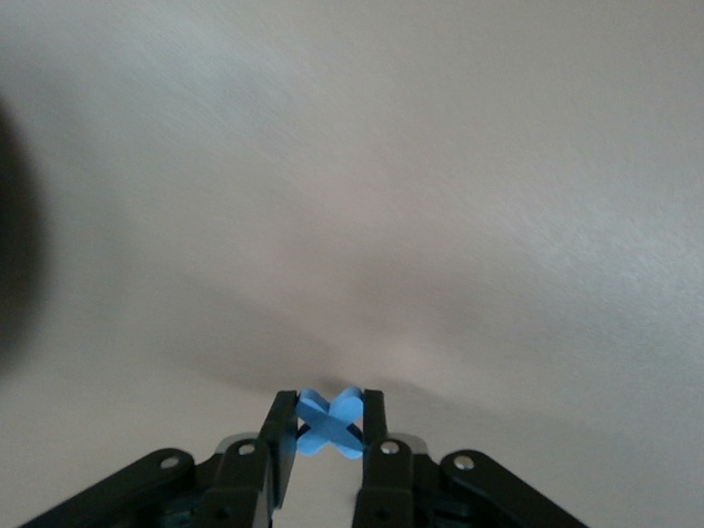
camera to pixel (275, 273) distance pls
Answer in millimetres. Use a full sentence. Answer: In camera coordinates, pixel (275, 273) has a depth of 175mm.
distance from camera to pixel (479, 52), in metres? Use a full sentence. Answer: The estimated depth of pixel (479, 52) from the camera is 0.156m.
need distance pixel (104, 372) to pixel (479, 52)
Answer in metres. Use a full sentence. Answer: The real-world distance between pixel (104, 372) and pixel (479, 52) is approximately 0.200m.
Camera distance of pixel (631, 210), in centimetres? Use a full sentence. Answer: Seen from the camera, pixel (631, 210) lies at a depth of 16.3cm.
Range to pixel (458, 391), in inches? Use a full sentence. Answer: In camera coordinates, pixel (458, 391) has a depth of 7.1in.
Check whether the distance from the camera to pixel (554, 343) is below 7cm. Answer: no
